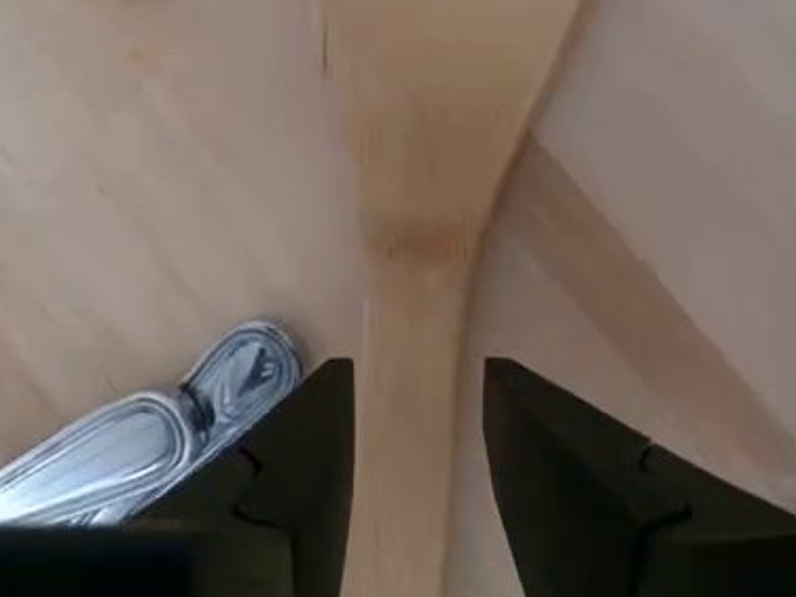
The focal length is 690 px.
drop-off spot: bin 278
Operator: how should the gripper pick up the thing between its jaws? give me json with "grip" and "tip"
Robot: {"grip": "close the jaws on both sides of the narrow handle", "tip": "lift slowly and keep it level, since the wide end could make it tilt"}
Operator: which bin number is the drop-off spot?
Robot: the drop-off spot is bin 278.
Operator: Give me the in-plane correction for aiming the gripper at the pale wooden slotted spatula seen at (441, 100). I need it in meters. Answer in JSON. Count right and up as positive.
Robot: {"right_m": 0.005, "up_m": 0.043}
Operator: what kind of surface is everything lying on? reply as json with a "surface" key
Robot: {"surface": "light wood with visible grain"}
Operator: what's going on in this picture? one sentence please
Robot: a dark gripper is open around the handle of a flat wooden utensil that looks like a spatula, with a shiny metal handle lying off to the left.
Operator: Is the pale wooden slotted spatula seen at (441, 100) beyond where the jaws end up after a 0.05m advance along their pointing direction? Answer in JSON.
Robot: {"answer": false}
